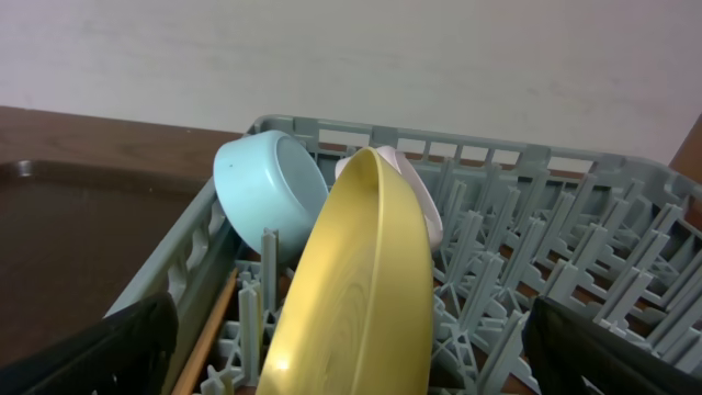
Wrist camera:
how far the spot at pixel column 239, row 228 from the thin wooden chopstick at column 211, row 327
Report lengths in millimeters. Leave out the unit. 73
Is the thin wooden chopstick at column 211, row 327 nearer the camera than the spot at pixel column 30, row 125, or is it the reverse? thin wooden chopstick at column 211, row 327
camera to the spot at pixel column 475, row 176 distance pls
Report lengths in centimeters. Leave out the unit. 44.4
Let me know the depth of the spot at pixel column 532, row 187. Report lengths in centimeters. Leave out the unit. 44.1
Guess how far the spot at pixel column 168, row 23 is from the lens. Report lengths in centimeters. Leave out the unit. 52.5
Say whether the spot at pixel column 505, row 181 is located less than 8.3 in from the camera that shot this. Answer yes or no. No.
